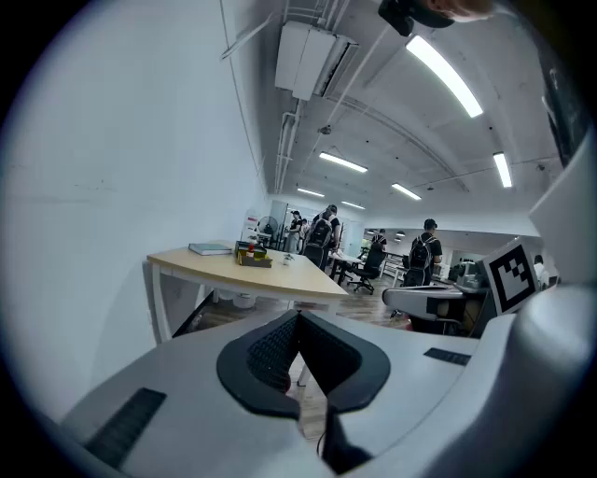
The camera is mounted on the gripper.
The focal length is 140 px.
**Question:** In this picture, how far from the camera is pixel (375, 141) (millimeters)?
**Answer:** 2918

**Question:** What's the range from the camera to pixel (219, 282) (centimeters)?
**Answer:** 56.3

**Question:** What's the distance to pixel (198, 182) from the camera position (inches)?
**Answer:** 34.8

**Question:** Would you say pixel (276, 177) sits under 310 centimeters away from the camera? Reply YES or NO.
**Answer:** NO

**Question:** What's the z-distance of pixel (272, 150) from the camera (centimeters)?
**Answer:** 374.8

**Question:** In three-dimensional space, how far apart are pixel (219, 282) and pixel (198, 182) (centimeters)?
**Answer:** 80.6

